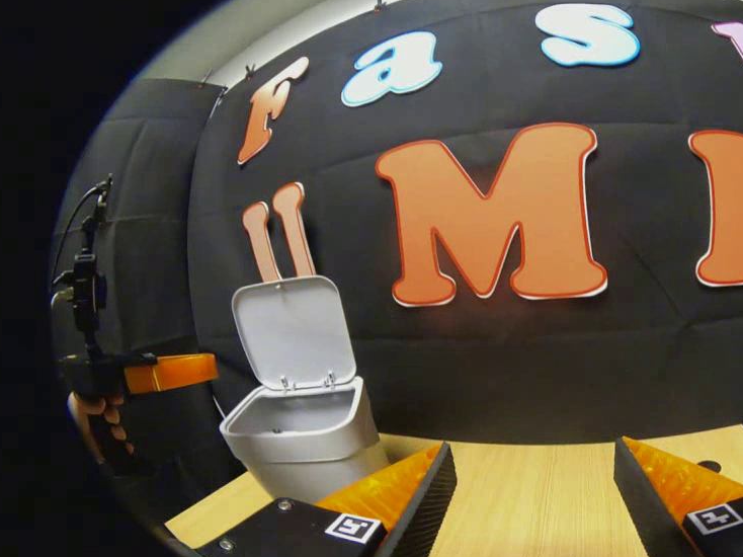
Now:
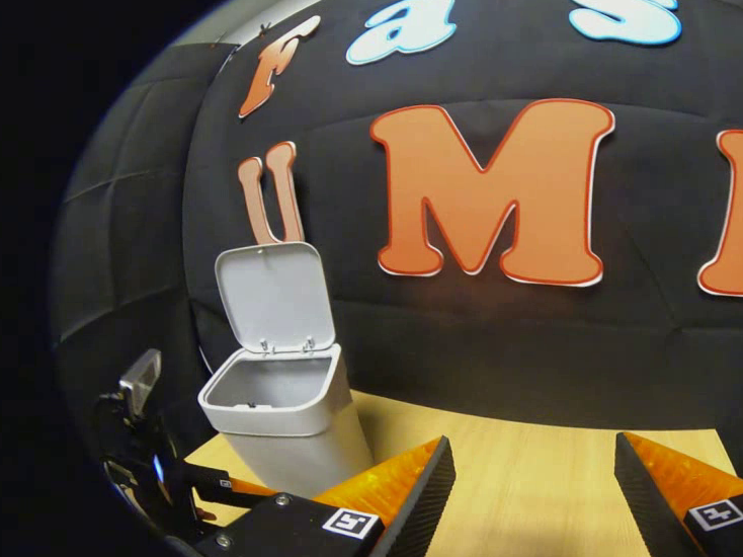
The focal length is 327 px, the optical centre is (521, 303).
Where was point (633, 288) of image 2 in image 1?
[637, 291]
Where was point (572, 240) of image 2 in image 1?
[575, 252]
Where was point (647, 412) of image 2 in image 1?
[672, 416]
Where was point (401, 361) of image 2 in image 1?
[419, 397]
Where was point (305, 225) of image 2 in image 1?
[317, 265]
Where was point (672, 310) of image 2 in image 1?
[678, 307]
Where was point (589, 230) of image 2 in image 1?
[589, 241]
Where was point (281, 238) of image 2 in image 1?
[295, 277]
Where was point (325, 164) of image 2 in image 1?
[333, 204]
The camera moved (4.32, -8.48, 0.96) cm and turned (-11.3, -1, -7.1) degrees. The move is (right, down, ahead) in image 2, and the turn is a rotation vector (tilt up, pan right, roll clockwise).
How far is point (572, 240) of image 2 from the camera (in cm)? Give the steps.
In image 1: (575, 252)
Lens distortion: too large to triangulate
Depth by eye ≈ 55.4 cm
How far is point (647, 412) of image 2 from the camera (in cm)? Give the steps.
In image 1: (672, 416)
Lens distortion: too large to triangulate
Depth by eye ≈ 72.2 cm
